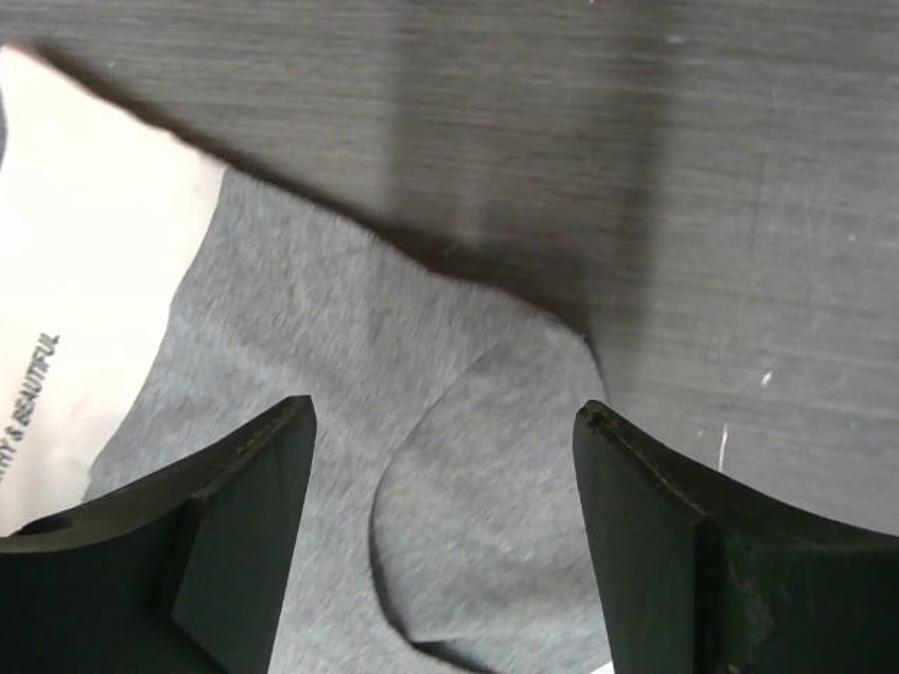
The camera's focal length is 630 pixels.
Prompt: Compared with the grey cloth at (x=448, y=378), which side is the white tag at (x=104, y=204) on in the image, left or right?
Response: left

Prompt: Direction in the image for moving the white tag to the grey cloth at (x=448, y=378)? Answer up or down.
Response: down

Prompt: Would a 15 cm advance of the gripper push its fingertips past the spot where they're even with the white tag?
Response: yes

